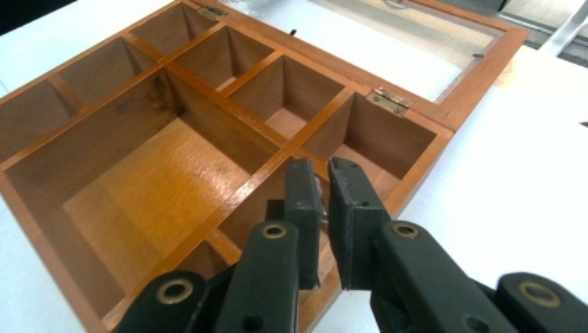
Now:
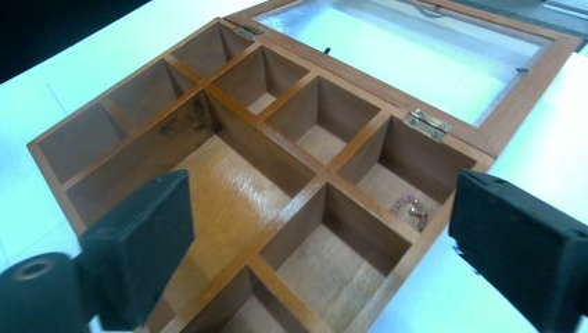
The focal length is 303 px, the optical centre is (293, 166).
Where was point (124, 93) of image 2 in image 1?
[76, 71]
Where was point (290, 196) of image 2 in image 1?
[253, 173]
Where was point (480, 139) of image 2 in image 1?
[440, 114]
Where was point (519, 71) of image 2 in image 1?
[475, 56]
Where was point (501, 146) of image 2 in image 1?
[460, 121]
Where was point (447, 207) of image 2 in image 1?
[406, 179]
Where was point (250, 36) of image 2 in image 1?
[214, 17]
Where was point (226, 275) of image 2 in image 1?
[183, 251]
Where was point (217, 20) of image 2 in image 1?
[180, 0]
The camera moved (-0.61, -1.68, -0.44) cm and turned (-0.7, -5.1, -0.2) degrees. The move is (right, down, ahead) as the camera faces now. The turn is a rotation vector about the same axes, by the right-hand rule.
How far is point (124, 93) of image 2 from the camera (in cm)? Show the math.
Match in image 1: (76, 71)
Lens distortion: small
With the camera's turn undone = (76, 71) rotated by (0.7, 5.1, 0.2) degrees = (114, 72)
Shift in y = 72 - 93 = -21 px
Pixels from centre = 72 - 166 = -94 px
Depth = (focal length · move down - pixels from centre · move ahead) / shift = (303 · (-1.68) - (-94) · (-0.44)) / (-21) = (-509.04 - 41.36) / (-21) = -550.4 / (-21) = 26.2 cm
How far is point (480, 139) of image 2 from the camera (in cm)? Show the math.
Match in image 1: (440, 114)
Lens distortion: small
With the camera's turn undone = (440, 114) rotated by (0.7, 5.1, 0.2) degrees = (476, 108)
Shift in y = 108 - 139 = -31 px
Pixels from centre = 108 - 166 = -58 px
Depth = (focal length · move down - pixels from centre · move ahead) / shift = (303 · (-1.68) - (-58) · (-0.44)) / (-31) = (-509.04 - 25.52) / (-31) = -534.56 / (-31) = 17.2 cm
